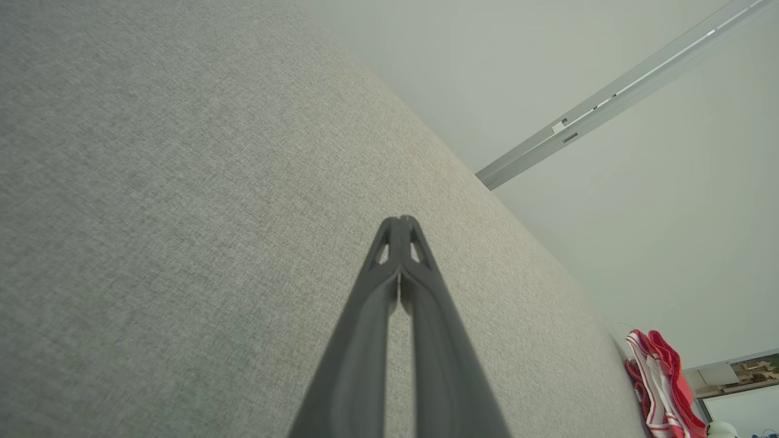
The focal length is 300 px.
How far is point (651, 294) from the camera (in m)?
0.950
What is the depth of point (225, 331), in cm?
13.5
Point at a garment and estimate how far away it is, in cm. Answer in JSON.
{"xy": [660, 386], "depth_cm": 44.1}
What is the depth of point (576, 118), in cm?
68.3
